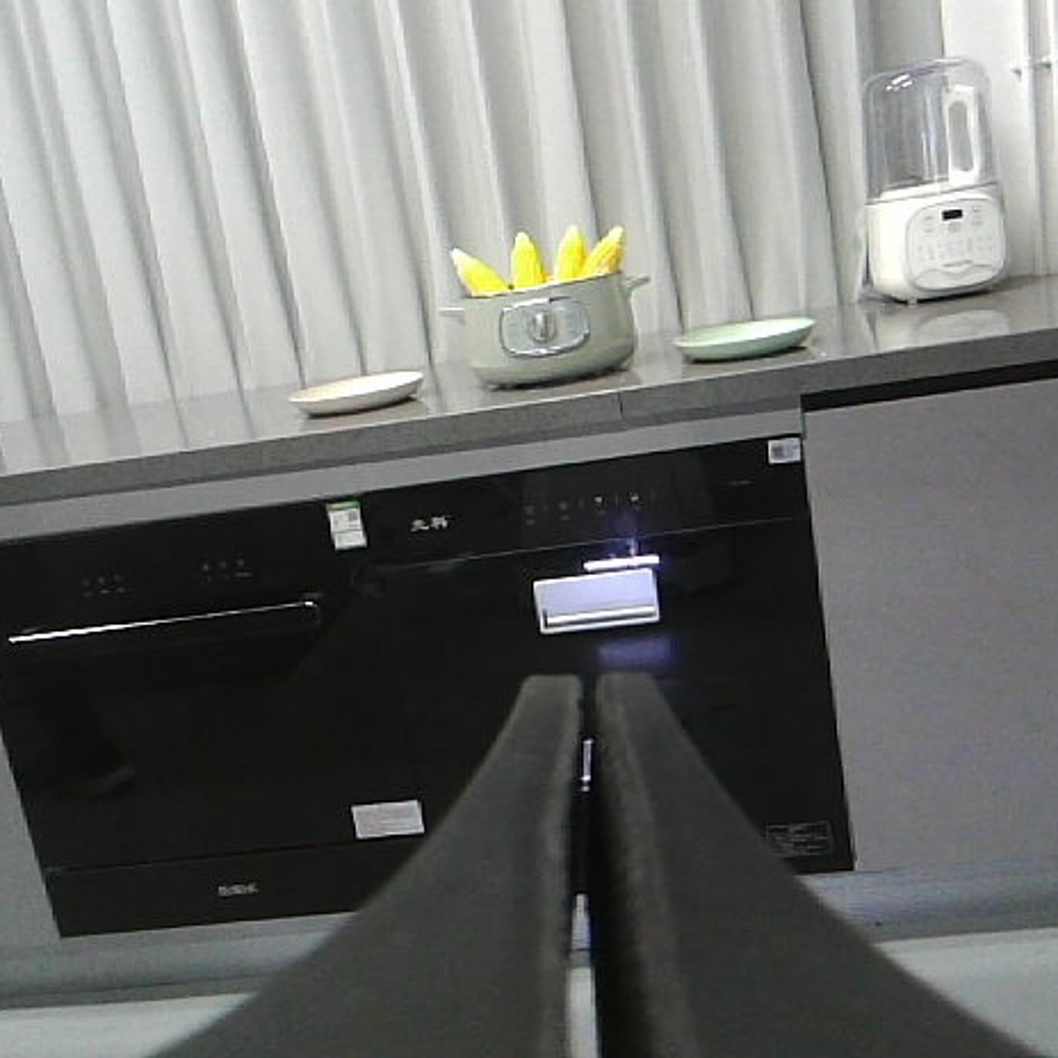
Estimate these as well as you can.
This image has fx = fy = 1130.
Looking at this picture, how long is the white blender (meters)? 0.37 metres
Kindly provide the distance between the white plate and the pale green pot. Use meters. 0.33 metres
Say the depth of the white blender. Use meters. 1.81 metres
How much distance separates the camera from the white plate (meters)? 1.68 metres
